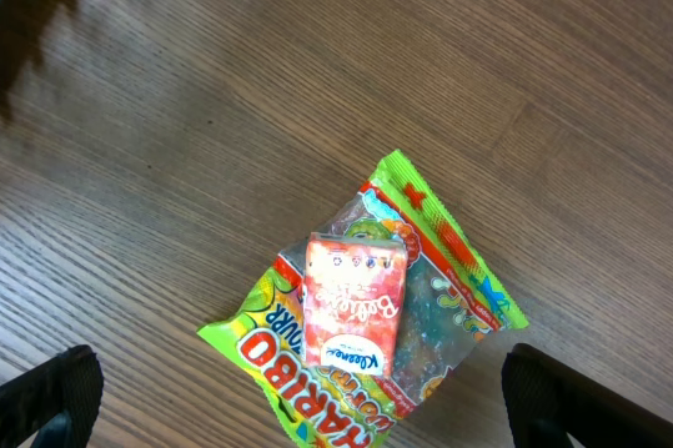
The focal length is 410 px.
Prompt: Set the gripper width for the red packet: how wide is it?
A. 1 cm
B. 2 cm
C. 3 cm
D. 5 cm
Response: D

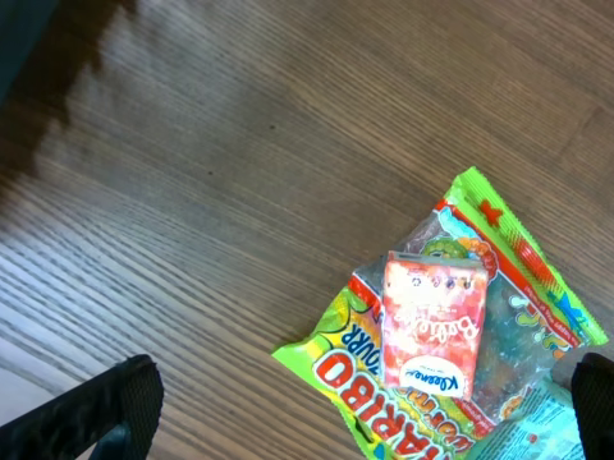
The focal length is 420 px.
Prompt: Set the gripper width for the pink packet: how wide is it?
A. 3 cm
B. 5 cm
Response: B

